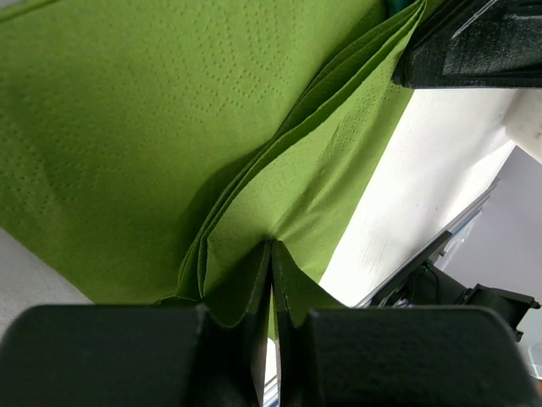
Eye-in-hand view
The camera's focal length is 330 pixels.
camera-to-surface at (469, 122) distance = 271 mm
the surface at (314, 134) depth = 119 mm
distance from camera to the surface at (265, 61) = 91 mm
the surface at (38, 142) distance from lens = 66 mm
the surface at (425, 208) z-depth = 333 mm
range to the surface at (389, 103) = 145 mm
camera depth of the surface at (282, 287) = 92 mm
